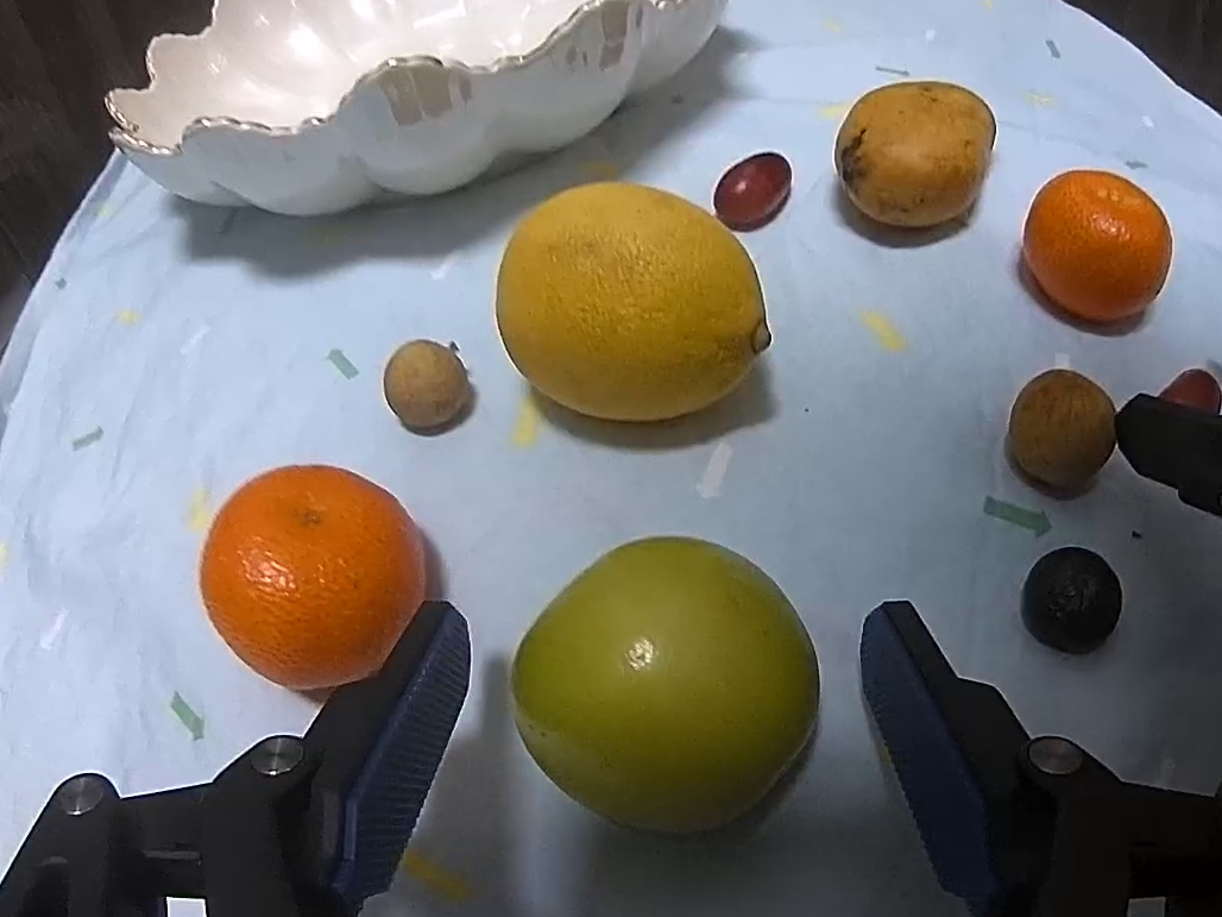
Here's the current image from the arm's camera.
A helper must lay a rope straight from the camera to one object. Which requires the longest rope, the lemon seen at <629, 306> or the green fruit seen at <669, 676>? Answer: The lemon.
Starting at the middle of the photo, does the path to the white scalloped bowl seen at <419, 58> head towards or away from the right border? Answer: Away from.
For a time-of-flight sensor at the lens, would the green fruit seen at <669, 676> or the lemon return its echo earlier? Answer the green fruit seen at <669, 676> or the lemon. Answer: The green fruit.
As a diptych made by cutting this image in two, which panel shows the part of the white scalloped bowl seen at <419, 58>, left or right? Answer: Left.
